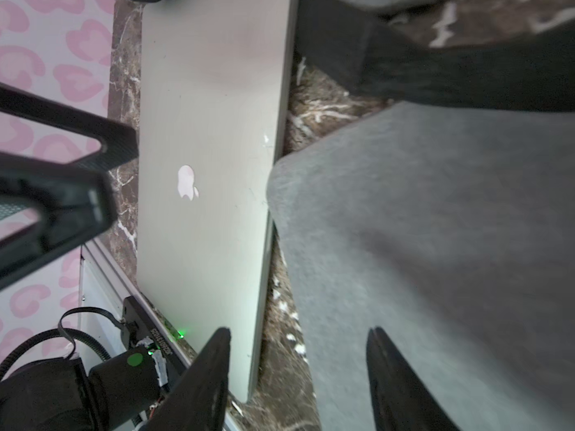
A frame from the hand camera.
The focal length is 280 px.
**the move, not forward, that aims the claw at the silver laptop at pixel column 218, row 33 (cm)? A rough figure will do.**
left: 6, then up: 9

**Question for the scene: gripper goes 10 centimetres ahead in its facing direction — is the silver laptop at pixel column 218, row 33 still beyond it? True or false?**
True

